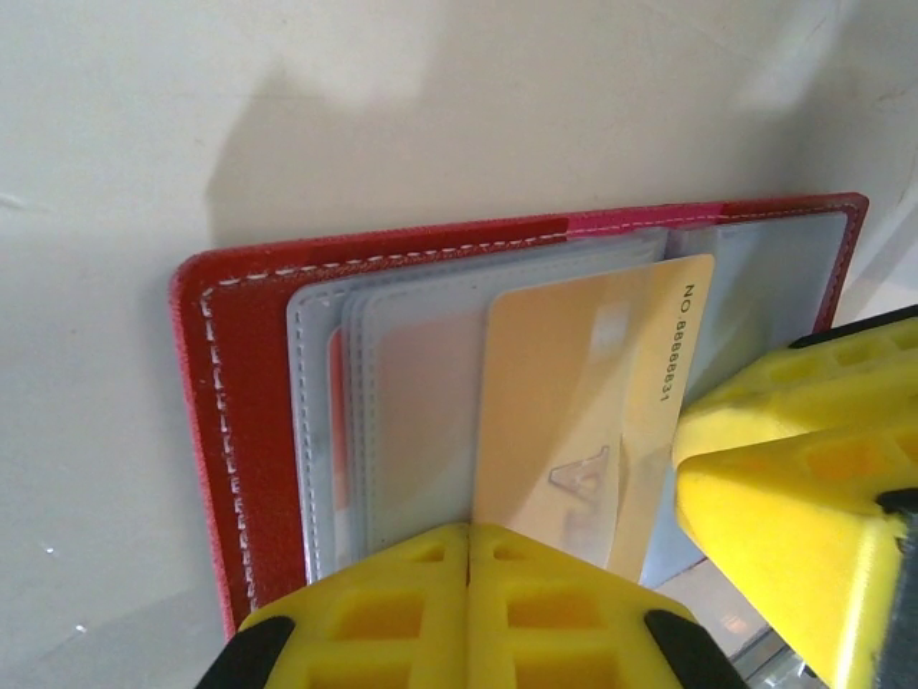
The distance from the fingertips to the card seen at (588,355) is 1.5 in.
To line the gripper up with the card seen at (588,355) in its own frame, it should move 0.8 in to the right and 1.1 in up.
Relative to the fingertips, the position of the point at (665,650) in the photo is lower.
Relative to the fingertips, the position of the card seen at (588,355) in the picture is higher.
